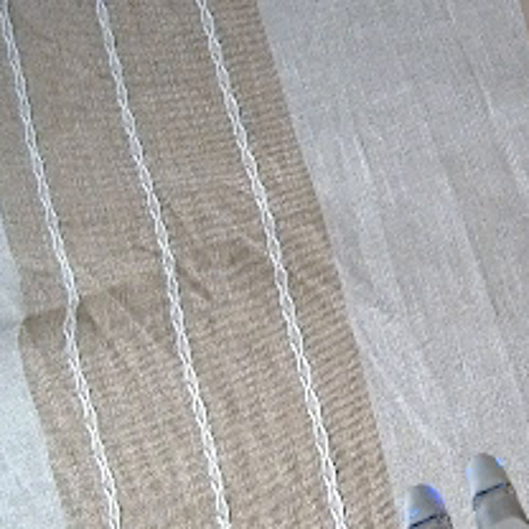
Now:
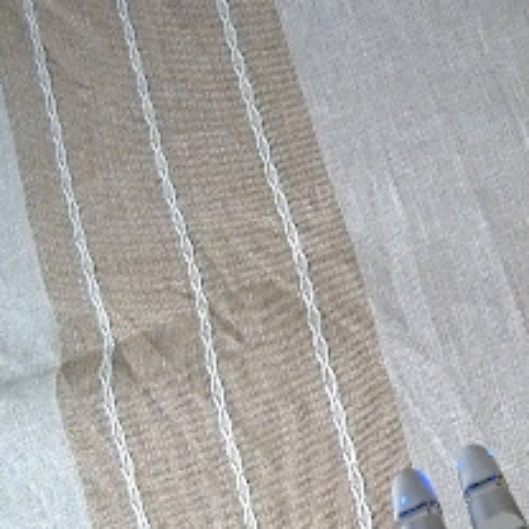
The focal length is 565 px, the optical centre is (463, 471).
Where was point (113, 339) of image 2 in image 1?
[77, 294]
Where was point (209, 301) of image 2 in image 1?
[176, 258]
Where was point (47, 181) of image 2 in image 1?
[9, 134]
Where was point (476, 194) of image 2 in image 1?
[442, 161]
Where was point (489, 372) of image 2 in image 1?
[452, 333]
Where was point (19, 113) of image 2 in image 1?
out of view
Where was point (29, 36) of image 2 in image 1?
out of view
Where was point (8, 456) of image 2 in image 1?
out of view
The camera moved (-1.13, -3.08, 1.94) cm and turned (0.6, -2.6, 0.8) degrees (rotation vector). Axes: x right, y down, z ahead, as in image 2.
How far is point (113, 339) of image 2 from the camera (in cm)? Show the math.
Match in image 1: (77, 294)
Lens distortion: small, but non-square pixels can throw off triangulation
Depth by eye ≈ 57.9 cm
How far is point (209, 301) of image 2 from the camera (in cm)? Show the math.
Match in image 1: (176, 258)
Lens distortion: small, but non-square pixels can throw off triangulation
Depth by eye ≈ 56.5 cm
